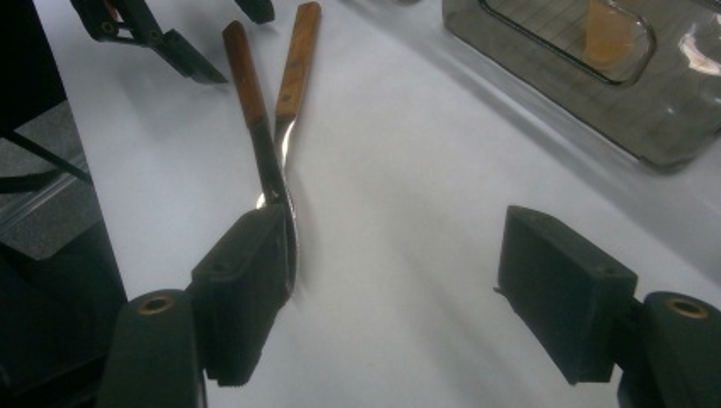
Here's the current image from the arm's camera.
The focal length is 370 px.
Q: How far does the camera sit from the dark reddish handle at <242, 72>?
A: 23.8cm or so.
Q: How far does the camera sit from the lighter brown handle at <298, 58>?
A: 23.0cm or so.
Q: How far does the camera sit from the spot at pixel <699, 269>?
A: 14.4cm or so.
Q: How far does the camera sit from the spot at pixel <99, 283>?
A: 26.3cm or so.
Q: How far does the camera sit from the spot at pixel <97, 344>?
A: 22.2cm or so.
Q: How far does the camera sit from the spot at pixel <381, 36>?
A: 23.7cm or so.
